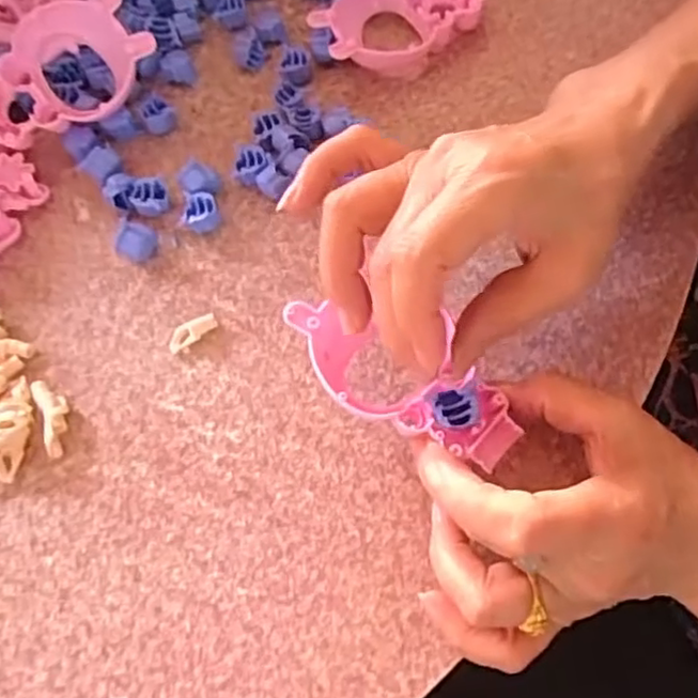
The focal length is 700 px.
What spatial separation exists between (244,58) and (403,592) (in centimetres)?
31.3

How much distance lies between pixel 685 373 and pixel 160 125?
0.311 metres

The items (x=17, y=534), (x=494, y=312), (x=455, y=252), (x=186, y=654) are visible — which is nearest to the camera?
(x=455, y=252)

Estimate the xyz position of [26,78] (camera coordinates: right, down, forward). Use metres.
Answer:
(-0.171, -0.146, 0.400)

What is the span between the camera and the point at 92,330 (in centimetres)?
35.7

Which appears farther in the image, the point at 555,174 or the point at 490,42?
the point at 490,42

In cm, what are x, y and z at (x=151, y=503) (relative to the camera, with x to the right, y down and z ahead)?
(-8.4, 6.7, 31.4)

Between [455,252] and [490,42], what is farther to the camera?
[490,42]

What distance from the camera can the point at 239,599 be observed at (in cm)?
29.2

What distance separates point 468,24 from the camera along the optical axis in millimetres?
403

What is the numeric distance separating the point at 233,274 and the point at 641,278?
202 mm

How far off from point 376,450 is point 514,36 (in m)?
0.264

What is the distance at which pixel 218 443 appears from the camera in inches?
12.69

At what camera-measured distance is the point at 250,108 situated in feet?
1.334

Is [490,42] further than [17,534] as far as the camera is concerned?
Yes

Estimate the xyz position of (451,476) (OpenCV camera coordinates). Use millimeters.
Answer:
(36, 44, 236)

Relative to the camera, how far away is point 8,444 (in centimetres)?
32.9

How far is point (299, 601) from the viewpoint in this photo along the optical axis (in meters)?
0.288

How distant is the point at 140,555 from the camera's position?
0.306 meters

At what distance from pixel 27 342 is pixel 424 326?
0.723ft

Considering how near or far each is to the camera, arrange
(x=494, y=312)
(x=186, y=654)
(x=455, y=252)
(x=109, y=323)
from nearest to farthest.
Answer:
1. (x=455, y=252)
2. (x=494, y=312)
3. (x=186, y=654)
4. (x=109, y=323)

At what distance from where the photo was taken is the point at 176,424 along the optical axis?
1.080ft

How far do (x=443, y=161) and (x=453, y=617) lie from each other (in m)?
0.167
